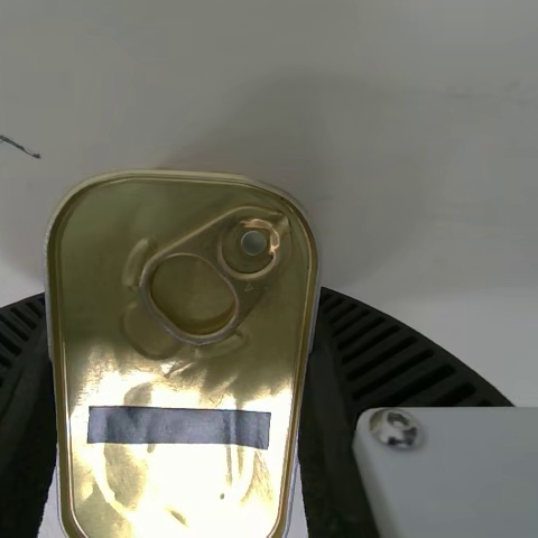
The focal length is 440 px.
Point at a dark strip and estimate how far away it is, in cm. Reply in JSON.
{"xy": [179, 425], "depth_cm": 9.3}
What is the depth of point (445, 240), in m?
0.142
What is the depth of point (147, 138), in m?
0.133
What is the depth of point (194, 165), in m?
0.135
